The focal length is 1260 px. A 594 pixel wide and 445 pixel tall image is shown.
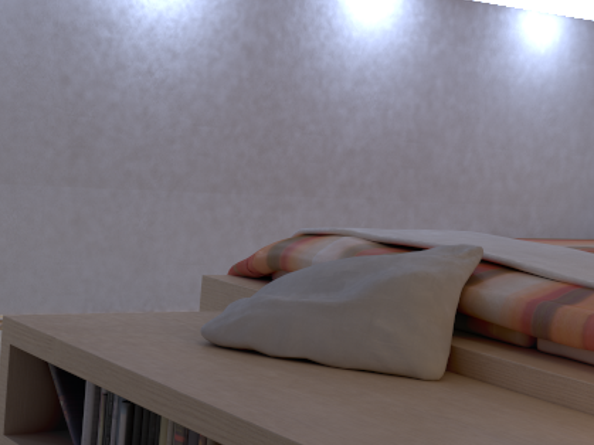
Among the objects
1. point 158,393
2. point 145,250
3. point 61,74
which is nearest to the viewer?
point 158,393

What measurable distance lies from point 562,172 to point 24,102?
2.61 m

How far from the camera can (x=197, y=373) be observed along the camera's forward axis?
7.29ft

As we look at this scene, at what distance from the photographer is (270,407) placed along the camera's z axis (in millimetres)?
2019

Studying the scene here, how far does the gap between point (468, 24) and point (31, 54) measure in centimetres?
196

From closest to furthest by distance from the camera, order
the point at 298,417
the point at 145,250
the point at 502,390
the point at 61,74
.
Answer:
the point at 298,417 → the point at 502,390 → the point at 61,74 → the point at 145,250

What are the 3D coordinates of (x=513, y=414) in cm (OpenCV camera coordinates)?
(36, 32, 215)

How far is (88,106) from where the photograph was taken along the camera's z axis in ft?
13.7

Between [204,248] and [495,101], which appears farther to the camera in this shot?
[495,101]

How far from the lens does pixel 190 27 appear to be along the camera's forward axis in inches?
173

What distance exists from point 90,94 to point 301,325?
1984mm

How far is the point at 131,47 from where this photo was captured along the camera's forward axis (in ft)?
14.0

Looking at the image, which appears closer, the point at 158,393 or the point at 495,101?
the point at 158,393

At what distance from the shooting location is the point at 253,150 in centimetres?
462

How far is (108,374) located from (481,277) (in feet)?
2.73

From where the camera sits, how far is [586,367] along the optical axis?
2370mm

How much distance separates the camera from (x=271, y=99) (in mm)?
4641

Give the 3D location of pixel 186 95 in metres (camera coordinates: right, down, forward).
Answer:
(-0.39, -0.45, 4.41)

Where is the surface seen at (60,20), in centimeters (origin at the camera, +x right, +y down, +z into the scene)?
(-78, -66, 408)

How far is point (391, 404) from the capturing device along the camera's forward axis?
2.13 meters

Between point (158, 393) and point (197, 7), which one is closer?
point (158, 393)

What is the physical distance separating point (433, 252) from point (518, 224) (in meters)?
2.97

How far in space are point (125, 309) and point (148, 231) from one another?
28cm
